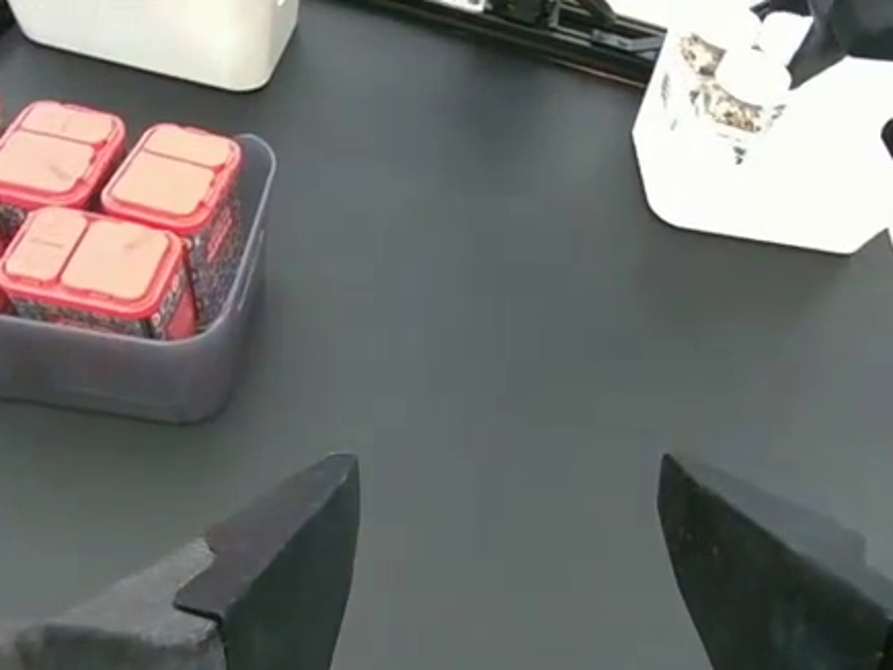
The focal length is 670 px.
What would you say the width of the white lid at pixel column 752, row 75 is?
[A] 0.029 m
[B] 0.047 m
B
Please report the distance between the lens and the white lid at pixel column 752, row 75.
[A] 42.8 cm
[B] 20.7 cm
A
